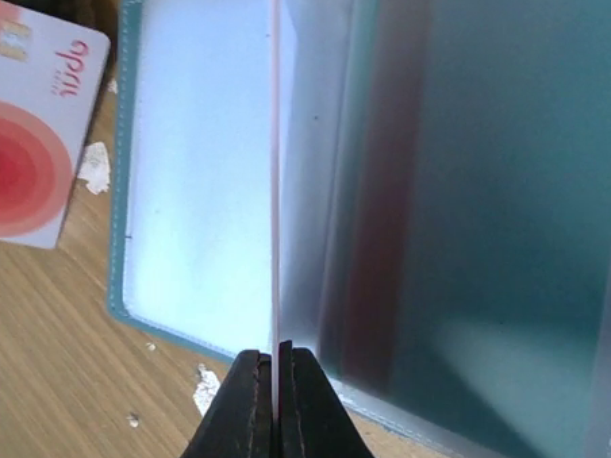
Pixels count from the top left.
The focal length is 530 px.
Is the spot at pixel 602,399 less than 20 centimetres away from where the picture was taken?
yes
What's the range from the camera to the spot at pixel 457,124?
9.8 centimetres
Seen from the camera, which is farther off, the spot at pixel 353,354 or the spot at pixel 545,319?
the spot at pixel 353,354
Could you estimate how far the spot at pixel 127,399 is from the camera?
17.8 centimetres
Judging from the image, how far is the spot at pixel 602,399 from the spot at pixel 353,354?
4.5 centimetres
